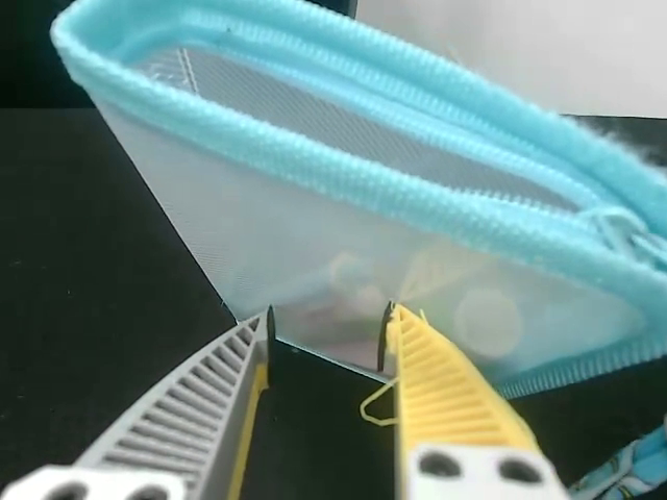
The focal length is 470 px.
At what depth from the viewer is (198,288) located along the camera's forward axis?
313mm

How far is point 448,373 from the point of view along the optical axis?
114mm

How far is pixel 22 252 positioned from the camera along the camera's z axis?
320mm

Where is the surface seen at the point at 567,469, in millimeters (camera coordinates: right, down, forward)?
(129, 119, 250)

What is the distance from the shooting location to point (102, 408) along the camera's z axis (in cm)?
24.8

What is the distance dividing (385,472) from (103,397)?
0.152 m

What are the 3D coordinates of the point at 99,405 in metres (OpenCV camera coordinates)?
(-0.116, 0.085, 0.249)

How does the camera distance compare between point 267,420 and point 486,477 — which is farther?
point 267,420

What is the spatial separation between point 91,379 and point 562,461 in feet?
0.842

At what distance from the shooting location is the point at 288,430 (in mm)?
249

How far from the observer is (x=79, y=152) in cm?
40.8

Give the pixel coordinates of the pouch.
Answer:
(365, 208)

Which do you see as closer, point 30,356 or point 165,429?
point 165,429

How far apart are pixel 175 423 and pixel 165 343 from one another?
0.191 meters

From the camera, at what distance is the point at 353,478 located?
0.235 m

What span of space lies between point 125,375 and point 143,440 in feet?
0.616

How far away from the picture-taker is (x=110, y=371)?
264mm

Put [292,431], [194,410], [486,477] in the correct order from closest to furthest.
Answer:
[486,477], [194,410], [292,431]
